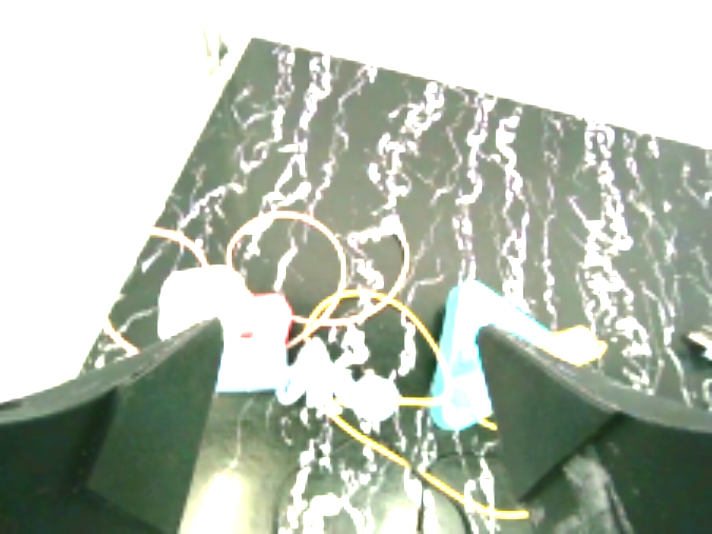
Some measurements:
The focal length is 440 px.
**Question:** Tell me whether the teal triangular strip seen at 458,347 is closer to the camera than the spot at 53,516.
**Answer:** No.

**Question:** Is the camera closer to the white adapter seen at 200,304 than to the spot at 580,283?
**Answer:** Yes.

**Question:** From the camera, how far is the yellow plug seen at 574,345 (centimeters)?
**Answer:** 36.2

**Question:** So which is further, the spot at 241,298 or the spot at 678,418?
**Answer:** spot at 241,298

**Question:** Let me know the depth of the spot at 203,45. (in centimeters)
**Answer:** 59.9

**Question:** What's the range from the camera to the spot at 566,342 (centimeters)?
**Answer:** 36.3

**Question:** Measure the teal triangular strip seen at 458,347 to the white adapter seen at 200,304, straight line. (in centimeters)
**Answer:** 22.3

